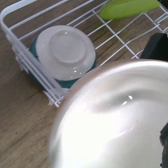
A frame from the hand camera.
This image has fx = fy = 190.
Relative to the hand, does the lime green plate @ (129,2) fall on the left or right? right
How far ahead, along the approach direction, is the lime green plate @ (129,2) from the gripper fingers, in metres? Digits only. 0.294
